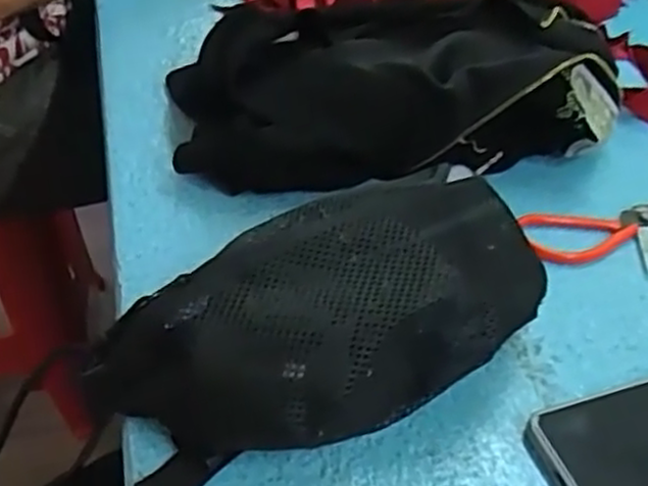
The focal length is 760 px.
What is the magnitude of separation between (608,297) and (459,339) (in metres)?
0.175

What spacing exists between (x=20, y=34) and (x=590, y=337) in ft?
2.067

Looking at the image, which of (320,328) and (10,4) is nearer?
(320,328)

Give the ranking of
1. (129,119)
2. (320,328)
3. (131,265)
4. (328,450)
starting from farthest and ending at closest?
(129,119), (131,265), (328,450), (320,328)

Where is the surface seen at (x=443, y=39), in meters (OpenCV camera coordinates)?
(0.089, -0.152, 0.571)

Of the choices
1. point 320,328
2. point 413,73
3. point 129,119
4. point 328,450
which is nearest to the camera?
point 320,328

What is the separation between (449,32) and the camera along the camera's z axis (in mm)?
576

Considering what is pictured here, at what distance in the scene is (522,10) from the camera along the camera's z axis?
0.592 meters

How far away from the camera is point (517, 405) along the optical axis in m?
0.446

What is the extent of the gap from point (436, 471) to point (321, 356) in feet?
0.330

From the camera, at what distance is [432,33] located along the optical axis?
1.886ft

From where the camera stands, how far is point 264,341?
372 mm

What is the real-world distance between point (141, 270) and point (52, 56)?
0.414m

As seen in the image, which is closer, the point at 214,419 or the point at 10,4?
the point at 214,419

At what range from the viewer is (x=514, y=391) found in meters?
0.453

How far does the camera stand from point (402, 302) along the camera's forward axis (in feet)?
1.255

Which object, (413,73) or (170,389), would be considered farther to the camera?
(413,73)

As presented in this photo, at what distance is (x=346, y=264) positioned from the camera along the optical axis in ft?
1.293

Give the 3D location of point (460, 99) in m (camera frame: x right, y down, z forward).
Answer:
(0.097, -0.102, 0.545)

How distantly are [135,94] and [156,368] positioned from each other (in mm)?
319

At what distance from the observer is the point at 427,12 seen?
0.594 m

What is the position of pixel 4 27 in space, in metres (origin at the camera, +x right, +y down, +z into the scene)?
(-0.329, -0.222, 0.773)

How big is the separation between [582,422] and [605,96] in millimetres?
295
